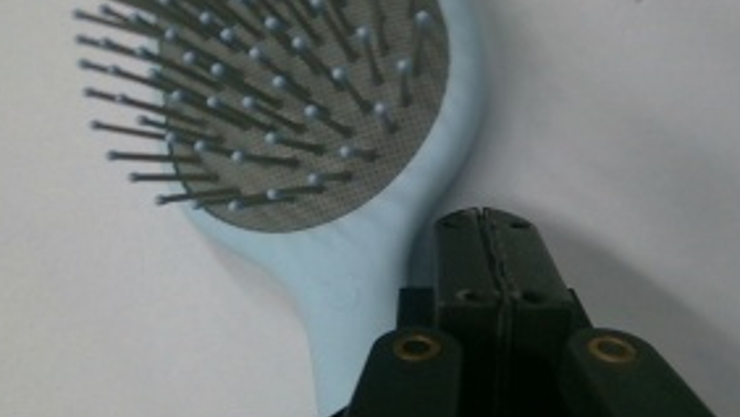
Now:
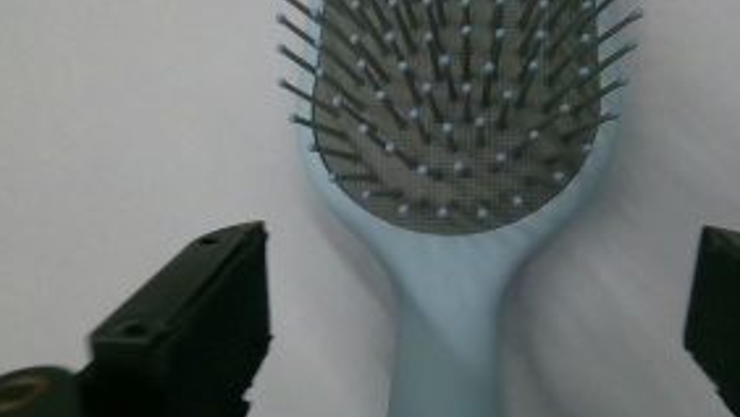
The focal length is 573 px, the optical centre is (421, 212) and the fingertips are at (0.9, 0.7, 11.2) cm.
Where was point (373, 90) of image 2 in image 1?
[203, 100]
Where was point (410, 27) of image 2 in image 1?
[224, 29]
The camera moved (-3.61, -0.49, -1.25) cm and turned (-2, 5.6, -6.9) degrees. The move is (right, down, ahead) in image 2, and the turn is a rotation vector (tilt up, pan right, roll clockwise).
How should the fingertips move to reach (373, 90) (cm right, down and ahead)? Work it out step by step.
Same point in image 1: (203, 100)
Lens distortion: small
With the camera's turn undone = (203, 100) rotated by (2, -5.6, 6.9) degrees = (152, 44)
Disparity in x = 152 - 373 = -221 px
Pixels from centre = 152 - 421 = -269 px
Depth = (focal length * move right - pixels from centre * move ahead) / disparity = (573 * (-3.61) - (-269) * (-1.25)) / (-221) = (-2068.53 - 336.25) / (-221) = -2404.78 / (-221) = 10.9 cm
Right of the camera = (x - centre x) * depth / focal length = (373 - 421) * 10.9 / 573 = -0.9 cm
Down from the camera = (y - centre y) * depth / focal length = (90 - 212) * 10.9 / 573 = -2.3 cm
From the fingertips = (right, down, depth) - fingertips = (-0.9, -2.3, 10.9) - (0.9, 0.7, 11.2) = (-1.8, -3.0, -0.3) cm
Would the fingertips close on that exact spot? no
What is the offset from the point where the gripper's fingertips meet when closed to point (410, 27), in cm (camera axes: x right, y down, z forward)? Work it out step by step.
Same point in image 1: (224, 29)
Lens distortion: small
With the camera's turn undone = (224, 29) rotated by (2, -5.6, 6.9) degrees = (182, -28)
Disparity in x = 182 - 410 = -228 px
Pixels from centre = 182 - 421 = -239 px
Depth = (focal length * move right - pixels from centre * move ahead) / disparity = (573 * (-3.61) - (-239) * (-1.25)) / (-228) = (-2068.53 - 298.75) / (-228) = -2367.28 / (-228) = 10.4 cm
Right of the camera = (x - centre x) * depth / focal length = (410 - 421) * 10.4 / 573 = -0.2 cm
Down from the camera = (y - centre y) * depth / focal length = (27 - 212) * 10.4 / 573 = -3.4 cm
From the fingertips = (right, down, depth) - fingertips = (-0.2, -3.4, 10.4) - (0.9, 0.7, 11.2) = (-1.1, -4.1, -0.8) cm
Would the fingertips close on that exact spot? no
